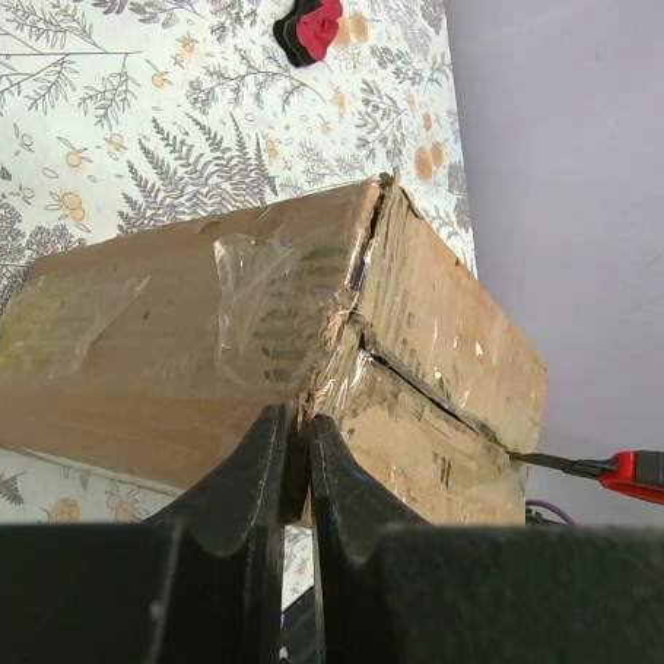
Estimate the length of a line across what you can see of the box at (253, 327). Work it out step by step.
Physical size ≈ 26.2 cm
Opposite edges: (15, 296), (543, 366)
Apparent size = √((543 - 15)² + (366 - 296)²) = 533 px
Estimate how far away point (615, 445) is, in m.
0.741
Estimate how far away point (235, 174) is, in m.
0.420
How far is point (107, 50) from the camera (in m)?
0.340
